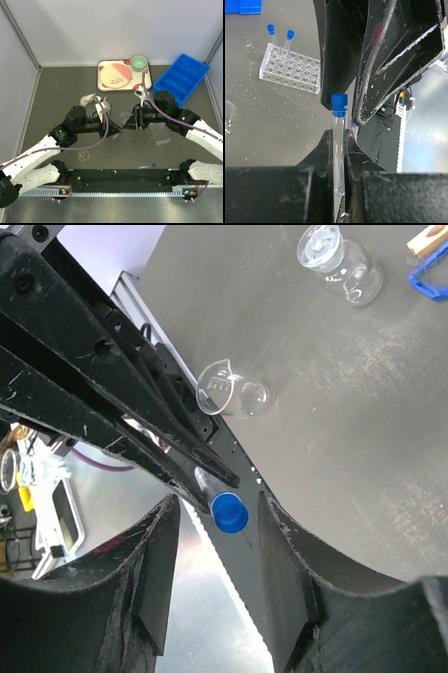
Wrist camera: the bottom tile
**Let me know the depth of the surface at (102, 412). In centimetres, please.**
The camera is separated from the surface at (102, 412) by 14.8 cm.

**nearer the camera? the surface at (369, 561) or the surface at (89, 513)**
Between the surface at (369, 561) and the surface at (89, 513), the one that comes first in depth is the surface at (369, 561).

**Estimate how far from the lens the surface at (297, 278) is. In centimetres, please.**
The range from the camera to the surface at (297, 278) is 41.9 cm.

